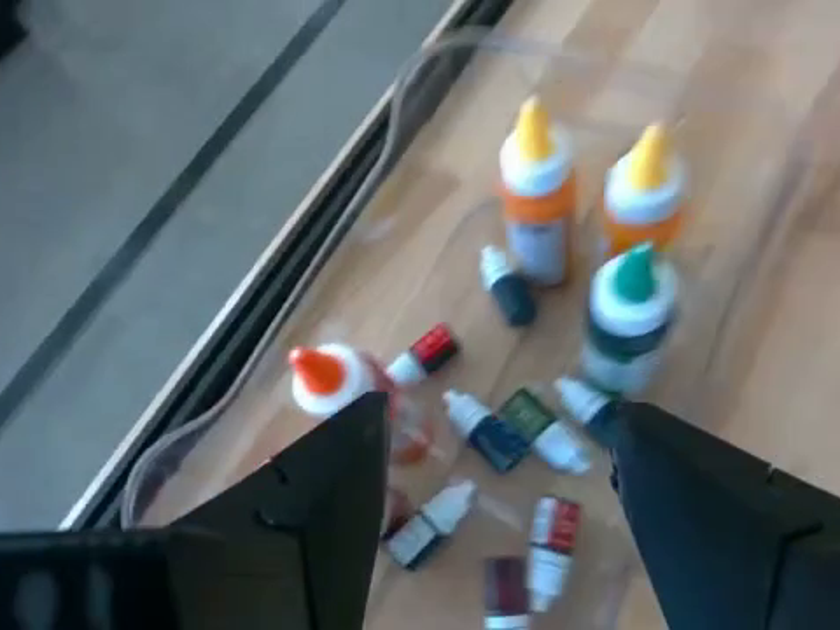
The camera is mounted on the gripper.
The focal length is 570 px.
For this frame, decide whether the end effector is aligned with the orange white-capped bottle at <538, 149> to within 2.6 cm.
No
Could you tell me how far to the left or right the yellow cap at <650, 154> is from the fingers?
Right 6 cm
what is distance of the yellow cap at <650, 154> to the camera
About 22 cm
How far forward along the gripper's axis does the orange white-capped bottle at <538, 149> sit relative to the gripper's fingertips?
About 14 cm
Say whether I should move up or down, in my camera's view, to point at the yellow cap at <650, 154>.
Up
